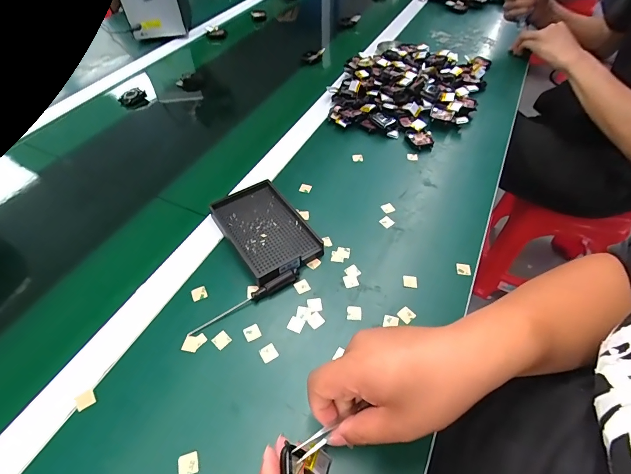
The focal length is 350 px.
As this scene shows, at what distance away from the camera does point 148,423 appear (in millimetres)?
311

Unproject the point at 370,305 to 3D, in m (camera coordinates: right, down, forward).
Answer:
(0.061, 0.076, 0.386)

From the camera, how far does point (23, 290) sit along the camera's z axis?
2.761 feet

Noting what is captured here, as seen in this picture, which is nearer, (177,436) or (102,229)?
(177,436)

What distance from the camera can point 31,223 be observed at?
1207mm

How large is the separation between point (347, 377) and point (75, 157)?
1.373 meters

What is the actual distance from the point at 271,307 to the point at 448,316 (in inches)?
7.55

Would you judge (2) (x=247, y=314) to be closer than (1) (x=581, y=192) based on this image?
Yes

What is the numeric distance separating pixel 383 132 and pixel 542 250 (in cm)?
107.3

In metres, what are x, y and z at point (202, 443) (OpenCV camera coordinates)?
(-0.097, 0.177, 0.301)

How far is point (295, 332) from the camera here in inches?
14.39

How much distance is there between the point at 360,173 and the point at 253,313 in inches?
10.63

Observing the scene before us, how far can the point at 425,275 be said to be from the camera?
41.1cm

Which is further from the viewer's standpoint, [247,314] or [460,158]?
[460,158]

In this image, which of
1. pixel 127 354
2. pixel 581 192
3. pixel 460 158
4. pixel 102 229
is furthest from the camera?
pixel 102 229

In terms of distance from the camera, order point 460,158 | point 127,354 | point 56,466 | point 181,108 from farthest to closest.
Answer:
1. point 181,108
2. point 460,158
3. point 127,354
4. point 56,466

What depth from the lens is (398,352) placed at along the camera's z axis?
0.247m

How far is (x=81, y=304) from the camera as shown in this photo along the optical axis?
785 millimetres

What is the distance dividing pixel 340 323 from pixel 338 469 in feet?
0.425

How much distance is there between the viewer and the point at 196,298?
39.0 cm

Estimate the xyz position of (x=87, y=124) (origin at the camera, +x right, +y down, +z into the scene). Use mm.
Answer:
(-775, -382, 1188)

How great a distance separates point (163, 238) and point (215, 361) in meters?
0.615

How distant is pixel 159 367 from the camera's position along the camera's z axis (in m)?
0.343
